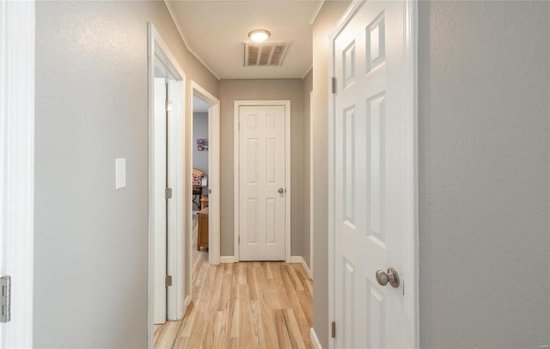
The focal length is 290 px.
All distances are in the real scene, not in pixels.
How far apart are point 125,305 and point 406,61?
1514 millimetres

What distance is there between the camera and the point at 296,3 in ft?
6.48

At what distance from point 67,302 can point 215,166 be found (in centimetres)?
278

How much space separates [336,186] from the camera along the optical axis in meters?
1.60

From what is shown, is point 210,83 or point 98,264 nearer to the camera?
point 98,264

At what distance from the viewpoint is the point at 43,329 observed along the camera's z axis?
2.43 feet

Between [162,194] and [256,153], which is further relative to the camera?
[256,153]

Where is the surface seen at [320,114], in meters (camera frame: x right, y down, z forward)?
(0.30, -0.40, 1.92)

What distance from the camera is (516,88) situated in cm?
56

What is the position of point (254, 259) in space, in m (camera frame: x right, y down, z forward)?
(-0.26, 1.11, 3.77)

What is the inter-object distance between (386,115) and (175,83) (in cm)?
189

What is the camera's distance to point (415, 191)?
875 mm

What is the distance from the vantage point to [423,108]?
85cm

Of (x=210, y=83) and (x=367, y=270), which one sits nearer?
(x=367, y=270)

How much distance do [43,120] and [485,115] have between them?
1.05 metres

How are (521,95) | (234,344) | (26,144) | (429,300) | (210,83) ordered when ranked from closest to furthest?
1. (521,95)
2. (26,144)
3. (429,300)
4. (234,344)
5. (210,83)

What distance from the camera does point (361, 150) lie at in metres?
1.29

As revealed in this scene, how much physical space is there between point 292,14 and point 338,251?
1.69 meters

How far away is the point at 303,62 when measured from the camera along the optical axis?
3.12 m

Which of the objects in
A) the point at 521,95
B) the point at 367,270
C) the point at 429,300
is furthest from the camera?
the point at 367,270

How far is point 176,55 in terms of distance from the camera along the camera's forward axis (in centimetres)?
226

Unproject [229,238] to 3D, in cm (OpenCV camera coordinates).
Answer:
(-59, 83, 375)

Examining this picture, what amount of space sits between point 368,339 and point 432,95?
1.03 meters
